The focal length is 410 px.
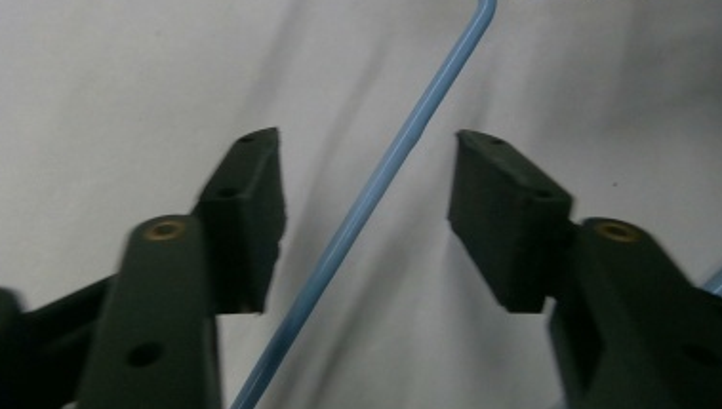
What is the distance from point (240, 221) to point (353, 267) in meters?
0.052

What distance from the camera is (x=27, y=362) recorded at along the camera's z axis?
0.059 metres

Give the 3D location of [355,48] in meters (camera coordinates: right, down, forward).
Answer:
(-0.002, -0.055, 0.145)

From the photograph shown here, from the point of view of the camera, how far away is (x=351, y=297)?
120 millimetres

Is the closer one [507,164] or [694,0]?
[507,164]

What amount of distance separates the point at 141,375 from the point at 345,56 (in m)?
0.122

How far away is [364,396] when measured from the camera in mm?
112

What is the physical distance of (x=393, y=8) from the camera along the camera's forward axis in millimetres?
151

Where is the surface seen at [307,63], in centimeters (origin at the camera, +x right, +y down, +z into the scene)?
(-1.9, -4.9, 14.3)

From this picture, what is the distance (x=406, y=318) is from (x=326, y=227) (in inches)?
1.39

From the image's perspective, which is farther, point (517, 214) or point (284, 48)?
point (284, 48)

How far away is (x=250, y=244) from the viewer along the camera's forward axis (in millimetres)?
79

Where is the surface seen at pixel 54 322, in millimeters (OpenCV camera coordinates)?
(-51, 20, 67)

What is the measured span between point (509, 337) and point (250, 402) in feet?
0.241

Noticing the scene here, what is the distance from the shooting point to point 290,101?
0.454ft

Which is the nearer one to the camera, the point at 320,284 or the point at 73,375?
the point at 73,375

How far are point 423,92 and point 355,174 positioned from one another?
0.038 meters

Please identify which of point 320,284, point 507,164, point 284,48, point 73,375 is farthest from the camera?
point 284,48

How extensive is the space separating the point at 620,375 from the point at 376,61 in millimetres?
117

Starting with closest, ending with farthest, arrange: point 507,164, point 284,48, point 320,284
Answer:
point 507,164 → point 320,284 → point 284,48

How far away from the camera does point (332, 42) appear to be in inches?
5.74

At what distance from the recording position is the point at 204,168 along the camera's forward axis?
13.1 centimetres

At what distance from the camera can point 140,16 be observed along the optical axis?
14.8 cm
